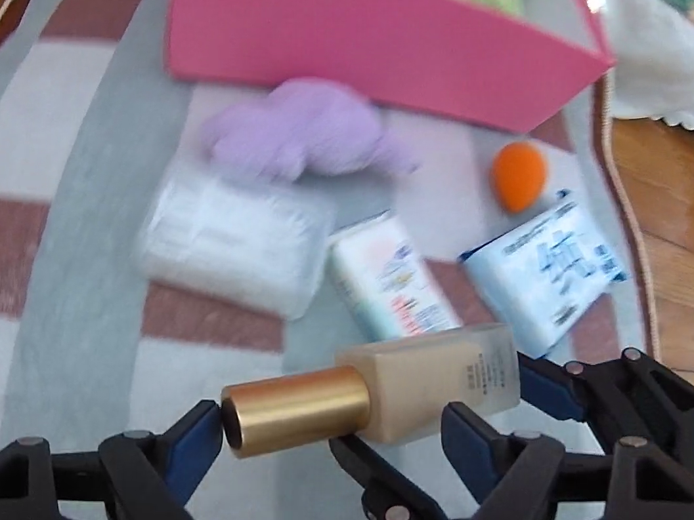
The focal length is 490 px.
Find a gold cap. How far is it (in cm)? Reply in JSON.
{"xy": [298, 410], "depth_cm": 13.8}
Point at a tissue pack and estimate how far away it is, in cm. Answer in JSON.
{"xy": [390, 285], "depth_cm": 26.3}
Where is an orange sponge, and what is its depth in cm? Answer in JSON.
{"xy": [518, 174], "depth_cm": 31.9}
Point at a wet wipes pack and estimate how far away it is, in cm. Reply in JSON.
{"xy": [541, 272], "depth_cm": 30.5}
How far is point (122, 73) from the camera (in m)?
0.290
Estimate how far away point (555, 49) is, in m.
0.267
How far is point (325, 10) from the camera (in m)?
0.245
